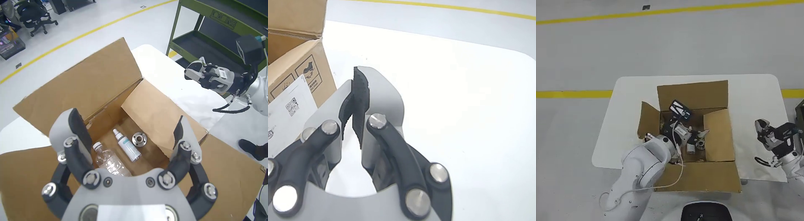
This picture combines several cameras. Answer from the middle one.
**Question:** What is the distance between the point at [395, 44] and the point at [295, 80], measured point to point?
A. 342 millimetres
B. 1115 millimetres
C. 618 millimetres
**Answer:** A

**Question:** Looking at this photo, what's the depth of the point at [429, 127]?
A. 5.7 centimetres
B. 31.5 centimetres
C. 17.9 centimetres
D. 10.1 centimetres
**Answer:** B

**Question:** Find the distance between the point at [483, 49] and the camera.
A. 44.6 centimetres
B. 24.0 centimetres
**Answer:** A

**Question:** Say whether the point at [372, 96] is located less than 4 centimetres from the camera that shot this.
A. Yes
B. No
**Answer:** B

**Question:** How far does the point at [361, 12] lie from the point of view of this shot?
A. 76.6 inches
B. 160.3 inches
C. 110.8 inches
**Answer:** A

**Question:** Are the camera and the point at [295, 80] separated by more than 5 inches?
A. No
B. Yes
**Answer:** B

